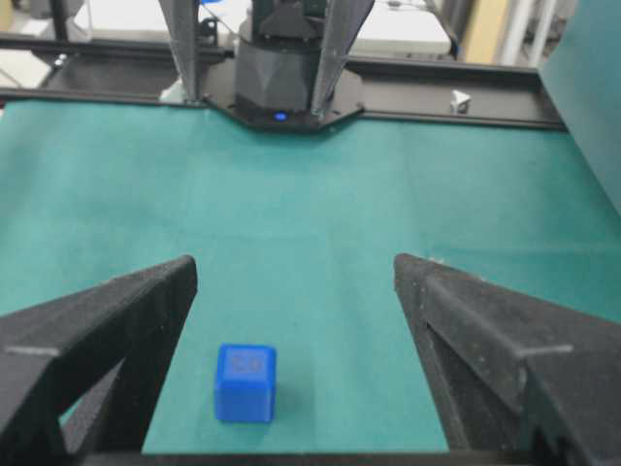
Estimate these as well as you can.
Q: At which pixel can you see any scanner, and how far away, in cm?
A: Scanner not visible.
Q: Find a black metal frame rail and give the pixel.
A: (x=456, y=93)
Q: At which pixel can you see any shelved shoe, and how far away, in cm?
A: Shelved shoe not visible.
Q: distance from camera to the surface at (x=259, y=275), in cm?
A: 54.7
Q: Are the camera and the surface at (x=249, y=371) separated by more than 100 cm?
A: No.
